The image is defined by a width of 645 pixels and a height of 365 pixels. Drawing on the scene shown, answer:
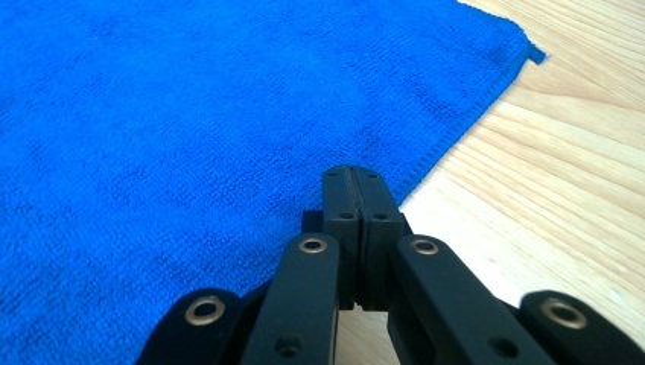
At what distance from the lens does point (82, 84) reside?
0.483 feet

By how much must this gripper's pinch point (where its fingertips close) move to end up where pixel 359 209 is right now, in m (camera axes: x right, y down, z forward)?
(0.001, 0.000, -0.028)

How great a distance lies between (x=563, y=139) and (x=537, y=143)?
0.011 metres

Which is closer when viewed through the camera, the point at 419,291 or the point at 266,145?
the point at 419,291

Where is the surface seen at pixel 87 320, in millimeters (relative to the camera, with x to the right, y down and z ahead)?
(-63, 37, 88)

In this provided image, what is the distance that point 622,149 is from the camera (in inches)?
5.17

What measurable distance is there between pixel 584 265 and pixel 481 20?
120 millimetres

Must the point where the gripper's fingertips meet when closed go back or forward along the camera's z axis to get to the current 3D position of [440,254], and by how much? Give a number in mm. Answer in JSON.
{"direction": "back", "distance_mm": 45}

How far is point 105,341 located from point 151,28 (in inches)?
5.97

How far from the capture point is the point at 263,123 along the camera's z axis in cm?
13.4

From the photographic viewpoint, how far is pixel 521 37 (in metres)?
0.158

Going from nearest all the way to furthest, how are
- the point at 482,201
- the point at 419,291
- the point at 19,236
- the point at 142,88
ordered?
the point at 419,291, the point at 19,236, the point at 482,201, the point at 142,88

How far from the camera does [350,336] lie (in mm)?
105

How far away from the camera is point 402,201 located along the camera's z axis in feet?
0.380

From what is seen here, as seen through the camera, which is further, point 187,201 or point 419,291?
point 187,201

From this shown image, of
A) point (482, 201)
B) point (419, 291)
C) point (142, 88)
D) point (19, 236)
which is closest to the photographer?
point (419, 291)

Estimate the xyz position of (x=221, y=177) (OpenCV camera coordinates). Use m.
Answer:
(-0.035, -0.002, 0.116)

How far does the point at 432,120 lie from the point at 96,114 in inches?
5.37

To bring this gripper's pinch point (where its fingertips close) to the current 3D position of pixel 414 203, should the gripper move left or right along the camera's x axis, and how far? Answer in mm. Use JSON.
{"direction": "right", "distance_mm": 25}

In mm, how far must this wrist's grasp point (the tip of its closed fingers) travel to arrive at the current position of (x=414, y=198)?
26

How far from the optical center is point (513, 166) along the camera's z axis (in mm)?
131

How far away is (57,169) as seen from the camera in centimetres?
11.5

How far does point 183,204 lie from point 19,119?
8.5cm

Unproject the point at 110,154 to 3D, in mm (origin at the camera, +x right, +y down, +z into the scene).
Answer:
(-78, -10, 122)

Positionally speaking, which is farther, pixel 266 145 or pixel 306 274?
pixel 266 145

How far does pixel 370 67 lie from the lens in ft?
0.501

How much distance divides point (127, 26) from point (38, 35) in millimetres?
43
